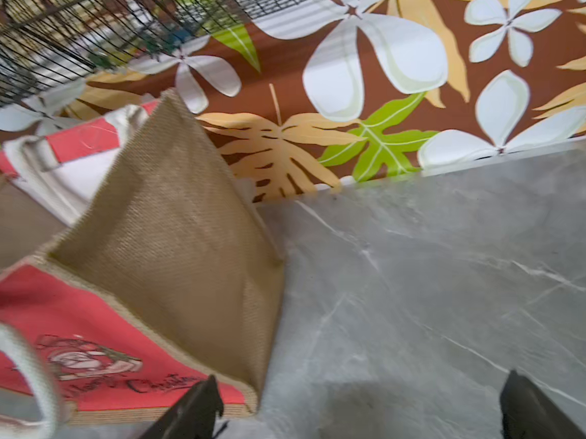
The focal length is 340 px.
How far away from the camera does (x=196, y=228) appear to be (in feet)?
1.060

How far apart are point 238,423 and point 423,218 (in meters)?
0.298

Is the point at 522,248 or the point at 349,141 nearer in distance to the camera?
the point at 522,248

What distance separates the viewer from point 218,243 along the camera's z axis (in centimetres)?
34.6

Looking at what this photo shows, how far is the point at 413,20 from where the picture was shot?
14.57 inches

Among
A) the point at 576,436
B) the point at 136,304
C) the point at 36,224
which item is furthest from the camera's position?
the point at 36,224

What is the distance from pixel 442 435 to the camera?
273 millimetres

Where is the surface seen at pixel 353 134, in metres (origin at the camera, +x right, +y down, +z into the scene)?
(0.093, -0.117, 0.495)

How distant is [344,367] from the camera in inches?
13.79

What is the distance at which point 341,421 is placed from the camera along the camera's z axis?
1.045 feet

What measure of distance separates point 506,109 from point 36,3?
1.985 feet

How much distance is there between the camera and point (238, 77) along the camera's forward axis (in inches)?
18.82

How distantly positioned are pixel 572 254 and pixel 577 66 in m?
0.218

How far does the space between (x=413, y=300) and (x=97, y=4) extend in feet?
1.608

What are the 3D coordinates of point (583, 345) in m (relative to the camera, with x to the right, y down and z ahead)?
(0.249, 0.101, 0.258)

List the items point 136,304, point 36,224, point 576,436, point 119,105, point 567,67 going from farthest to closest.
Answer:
1. point 119,105
2. point 36,224
3. point 567,67
4. point 136,304
5. point 576,436

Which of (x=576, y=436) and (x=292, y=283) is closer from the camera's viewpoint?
(x=576, y=436)

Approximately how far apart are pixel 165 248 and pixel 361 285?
0.216m

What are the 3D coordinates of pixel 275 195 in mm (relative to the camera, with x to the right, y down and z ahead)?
(-24, -40, 623)

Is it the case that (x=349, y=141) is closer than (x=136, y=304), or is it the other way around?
(x=136, y=304)

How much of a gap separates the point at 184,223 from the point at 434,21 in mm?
335

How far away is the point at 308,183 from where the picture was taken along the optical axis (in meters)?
0.584

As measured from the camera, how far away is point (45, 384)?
27.0 centimetres
